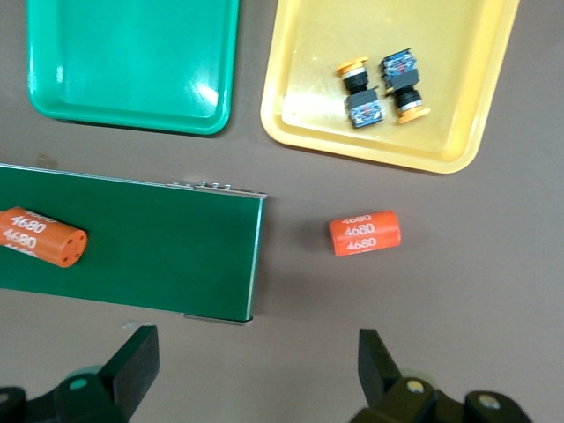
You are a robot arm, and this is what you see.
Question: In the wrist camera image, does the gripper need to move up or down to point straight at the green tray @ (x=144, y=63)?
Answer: up

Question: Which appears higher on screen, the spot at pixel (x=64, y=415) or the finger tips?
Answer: the finger tips

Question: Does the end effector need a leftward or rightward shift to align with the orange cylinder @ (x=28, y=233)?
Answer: left

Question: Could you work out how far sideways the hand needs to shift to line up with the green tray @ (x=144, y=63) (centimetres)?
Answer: left: 16.5 cm

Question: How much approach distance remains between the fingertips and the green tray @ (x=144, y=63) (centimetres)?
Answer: around 29.7 cm

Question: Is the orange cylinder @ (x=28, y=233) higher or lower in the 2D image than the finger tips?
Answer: higher

